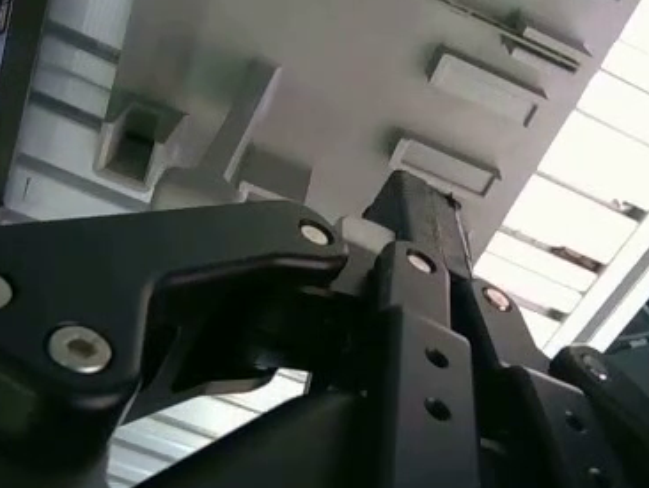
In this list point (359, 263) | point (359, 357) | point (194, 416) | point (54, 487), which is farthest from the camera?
point (194, 416)

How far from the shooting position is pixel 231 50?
1.133 ft

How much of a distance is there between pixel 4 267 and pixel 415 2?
0.280 m

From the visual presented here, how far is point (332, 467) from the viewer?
0.080 metres

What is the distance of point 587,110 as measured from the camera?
1.162ft

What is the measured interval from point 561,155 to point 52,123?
0.891ft

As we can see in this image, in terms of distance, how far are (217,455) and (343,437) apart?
0.017m

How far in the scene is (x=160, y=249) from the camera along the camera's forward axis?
9.7 cm

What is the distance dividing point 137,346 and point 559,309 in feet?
1.241

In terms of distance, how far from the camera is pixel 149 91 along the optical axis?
14.20 inches

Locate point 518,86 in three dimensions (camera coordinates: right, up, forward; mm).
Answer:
(93, 75, 331)

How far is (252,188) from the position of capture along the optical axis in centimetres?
34.3

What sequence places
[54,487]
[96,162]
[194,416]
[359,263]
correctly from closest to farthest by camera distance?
[54,487] → [359,263] → [96,162] → [194,416]

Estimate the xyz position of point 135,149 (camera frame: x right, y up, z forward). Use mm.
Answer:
(-94, 47, 357)

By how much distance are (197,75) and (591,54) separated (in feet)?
0.623

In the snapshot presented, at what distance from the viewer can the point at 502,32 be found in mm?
326

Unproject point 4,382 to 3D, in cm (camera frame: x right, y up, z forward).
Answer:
(-3.1, -1.4, 7.0)

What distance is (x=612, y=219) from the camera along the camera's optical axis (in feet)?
1.263

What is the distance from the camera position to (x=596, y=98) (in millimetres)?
350

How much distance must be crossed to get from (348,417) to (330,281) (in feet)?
0.104

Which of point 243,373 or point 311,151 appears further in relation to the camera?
point 311,151

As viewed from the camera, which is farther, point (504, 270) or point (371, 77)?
point (504, 270)

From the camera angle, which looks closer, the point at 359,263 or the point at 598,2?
the point at 359,263
